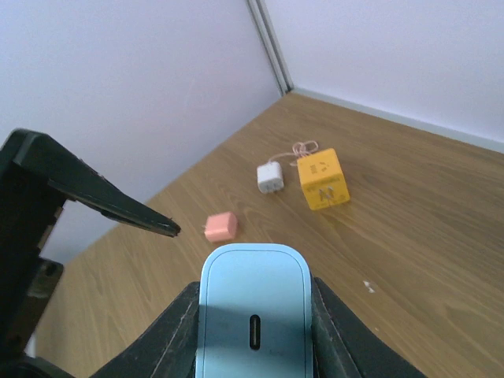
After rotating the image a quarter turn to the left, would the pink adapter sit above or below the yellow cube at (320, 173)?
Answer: below
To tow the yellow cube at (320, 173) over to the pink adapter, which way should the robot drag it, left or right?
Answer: left
